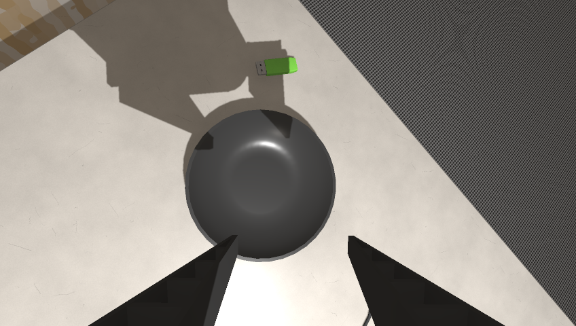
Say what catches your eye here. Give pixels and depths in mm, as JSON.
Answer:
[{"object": "plug", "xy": [276, 66], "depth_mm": 309}, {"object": "bowl", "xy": [261, 185], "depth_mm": 294}]

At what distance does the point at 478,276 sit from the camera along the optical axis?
0.35m

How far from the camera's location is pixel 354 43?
52.54 inches

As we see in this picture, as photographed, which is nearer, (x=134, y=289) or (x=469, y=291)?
(x=134, y=289)

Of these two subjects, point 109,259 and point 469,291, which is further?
point 469,291

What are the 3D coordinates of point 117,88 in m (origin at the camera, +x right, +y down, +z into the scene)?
(-0.160, -0.070, 0.276)

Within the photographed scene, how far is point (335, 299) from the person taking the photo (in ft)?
1.00

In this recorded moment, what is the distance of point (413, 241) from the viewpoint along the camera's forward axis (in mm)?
333

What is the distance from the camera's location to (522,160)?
1497mm

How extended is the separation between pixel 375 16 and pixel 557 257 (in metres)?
1.50

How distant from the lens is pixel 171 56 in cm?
29.1

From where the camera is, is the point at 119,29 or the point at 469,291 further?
the point at 469,291

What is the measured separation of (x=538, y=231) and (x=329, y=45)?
5.672 ft

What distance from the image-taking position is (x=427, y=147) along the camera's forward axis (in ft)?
4.49

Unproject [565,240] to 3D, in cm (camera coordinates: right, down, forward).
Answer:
(142.5, 39.6, 150.7)

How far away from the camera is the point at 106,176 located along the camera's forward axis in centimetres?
26.5

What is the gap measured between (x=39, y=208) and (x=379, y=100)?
0.35 meters

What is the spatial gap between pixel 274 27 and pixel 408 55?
50.46 inches
